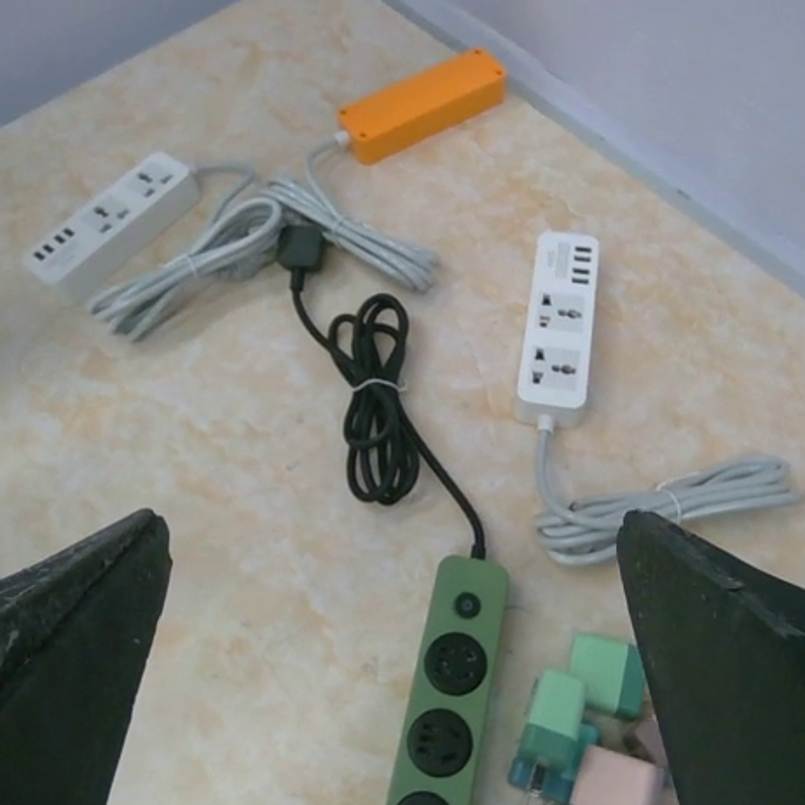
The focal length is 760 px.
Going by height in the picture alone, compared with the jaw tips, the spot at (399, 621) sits lower.
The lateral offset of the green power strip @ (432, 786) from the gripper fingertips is 0.011 meters right.
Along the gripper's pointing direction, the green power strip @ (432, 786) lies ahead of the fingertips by 0.033 meters.
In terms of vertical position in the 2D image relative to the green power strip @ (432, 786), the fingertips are further up.
